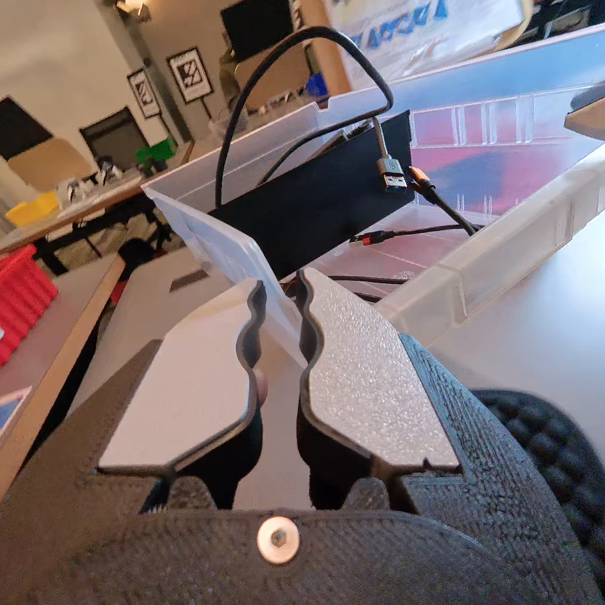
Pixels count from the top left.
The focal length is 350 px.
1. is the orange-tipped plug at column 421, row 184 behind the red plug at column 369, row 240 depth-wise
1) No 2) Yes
1
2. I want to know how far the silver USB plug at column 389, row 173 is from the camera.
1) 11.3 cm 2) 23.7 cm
2
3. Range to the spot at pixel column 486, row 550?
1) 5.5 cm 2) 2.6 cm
1
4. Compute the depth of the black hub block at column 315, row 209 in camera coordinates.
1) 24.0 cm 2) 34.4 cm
1
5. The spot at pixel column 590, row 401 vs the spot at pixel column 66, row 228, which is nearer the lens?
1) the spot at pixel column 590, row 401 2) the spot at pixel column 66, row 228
1
